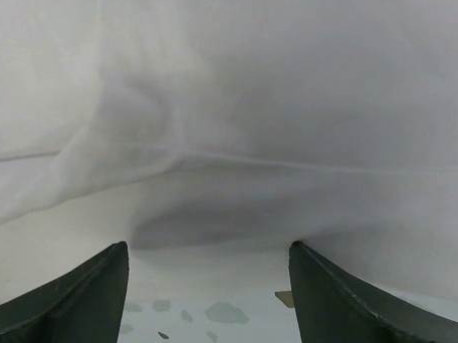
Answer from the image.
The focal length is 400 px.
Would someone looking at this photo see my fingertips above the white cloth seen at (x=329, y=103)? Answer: No.
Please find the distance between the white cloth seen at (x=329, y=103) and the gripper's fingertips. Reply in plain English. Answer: Distance is 0.069 m.
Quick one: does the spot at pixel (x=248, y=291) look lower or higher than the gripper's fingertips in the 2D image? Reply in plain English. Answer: In the 2D image, the spot at pixel (x=248, y=291) appears lower than the gripper's fingertips.
